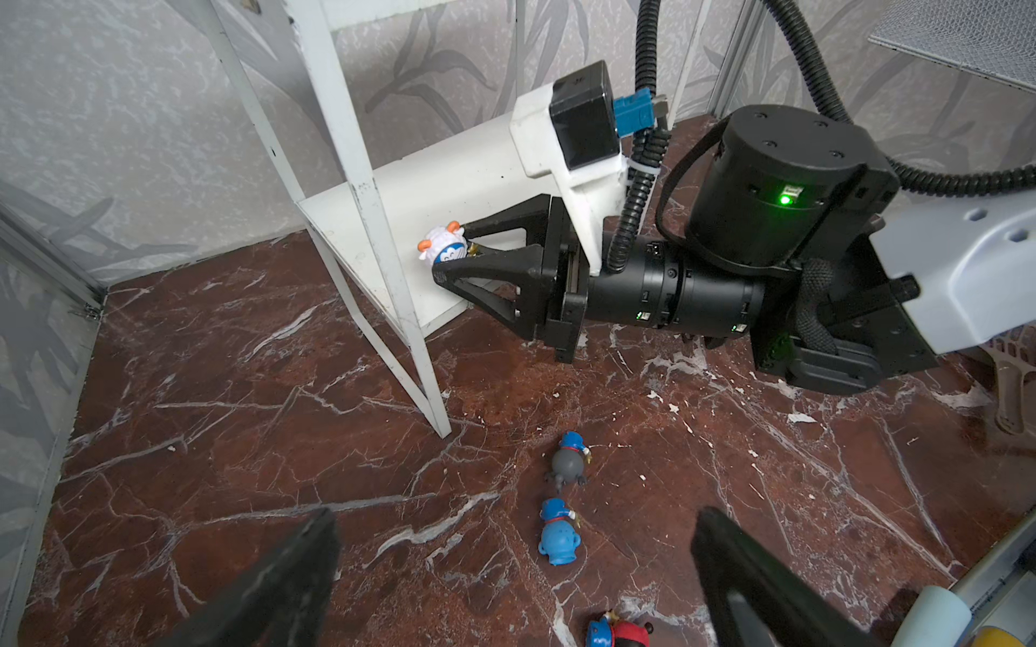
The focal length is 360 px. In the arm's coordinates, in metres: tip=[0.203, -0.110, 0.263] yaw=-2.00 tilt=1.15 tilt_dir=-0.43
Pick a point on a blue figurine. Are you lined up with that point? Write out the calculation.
Blue figurine: at (559, 540)
Going straight down, the gripper lands at: (512, 607)
Error right in the image ≈ 0.040 m
Error up in the image ≈ 0.040 m
Image right, in the arm's axes = (cos(yaw), sin(yaw)) = (cos(-2.00), sin(-2.00)) = (-0.416, -0.909)
Image up, in the arm's axes = (-sin(yaw), cos(yaw)) = (0.909, -0.416)
Move = error right × image right + error up × image up = 0.040 × (-0.416, -0.909) + 0.040 × (0.909, -0.416) = (0.020, -0.053) m
Goal = tip + move = (0.203, -0.110) + (0.020, -0.053) = (0.223, -0.163) m
Length of the move = √(0.020² + (-0.053)²) = 0.057 m
Lined up (within 0.02 m)? 0.057 ≥ 0.02, so no
